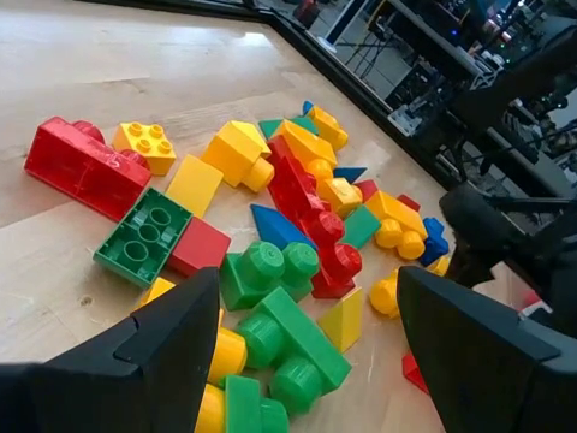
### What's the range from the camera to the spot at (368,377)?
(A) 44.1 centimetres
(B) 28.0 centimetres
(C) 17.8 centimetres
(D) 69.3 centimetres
(B) 28.0 centimetres

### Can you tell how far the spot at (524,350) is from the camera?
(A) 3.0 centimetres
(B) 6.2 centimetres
(B) 6.2 centimetres

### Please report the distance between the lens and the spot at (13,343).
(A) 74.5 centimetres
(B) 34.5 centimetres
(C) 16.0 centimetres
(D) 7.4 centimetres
(C) 16.0 centimetres

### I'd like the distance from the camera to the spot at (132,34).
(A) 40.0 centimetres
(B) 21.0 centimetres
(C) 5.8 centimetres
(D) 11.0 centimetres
(A) 40.0 centimetres

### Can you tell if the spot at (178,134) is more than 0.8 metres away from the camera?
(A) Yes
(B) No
(B) No

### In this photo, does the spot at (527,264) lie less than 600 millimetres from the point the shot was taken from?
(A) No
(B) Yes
(B) Yes

